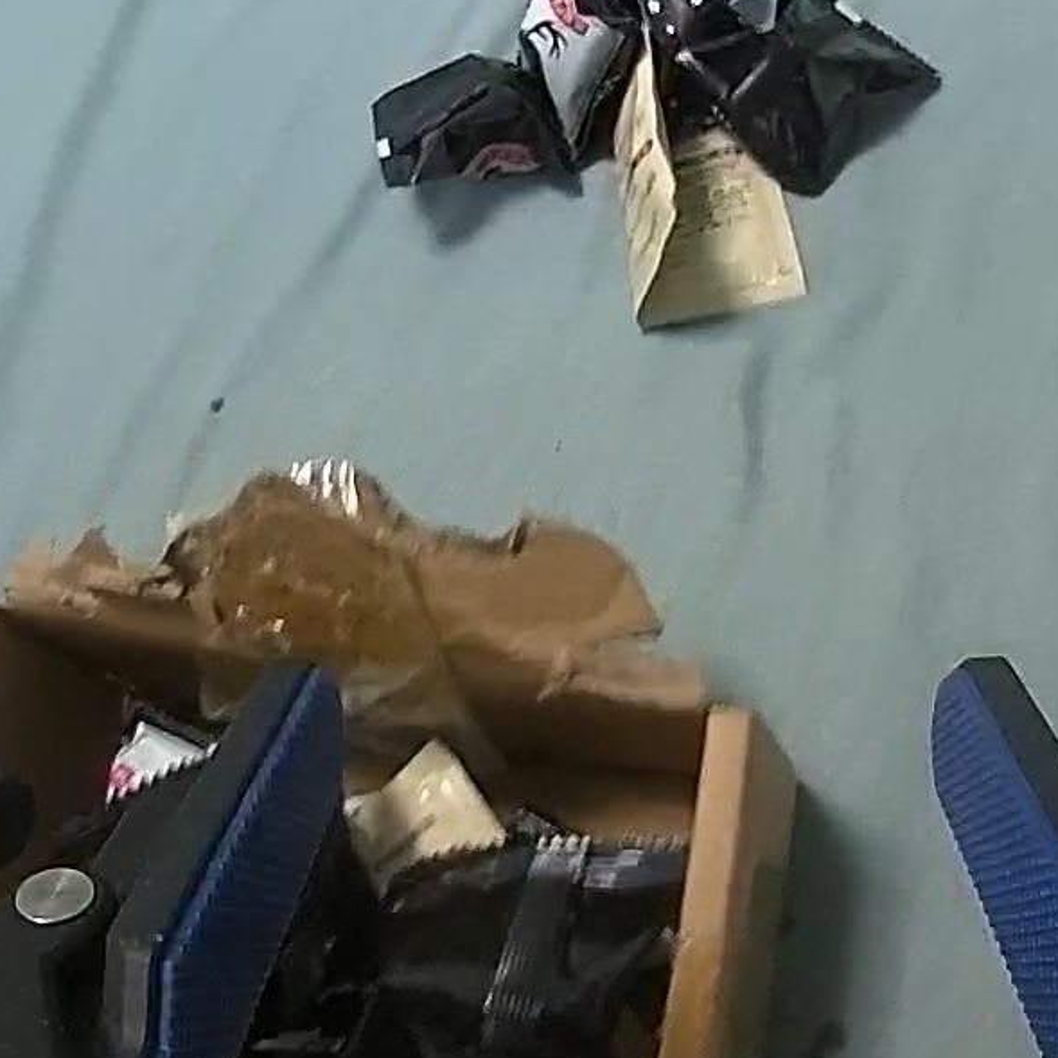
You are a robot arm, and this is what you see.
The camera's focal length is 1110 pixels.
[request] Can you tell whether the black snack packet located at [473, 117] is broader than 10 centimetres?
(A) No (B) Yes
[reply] (A)
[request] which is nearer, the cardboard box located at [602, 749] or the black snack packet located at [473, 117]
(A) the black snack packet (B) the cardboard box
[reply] (B)
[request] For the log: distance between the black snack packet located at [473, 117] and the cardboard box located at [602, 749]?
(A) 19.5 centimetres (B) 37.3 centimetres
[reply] (A)
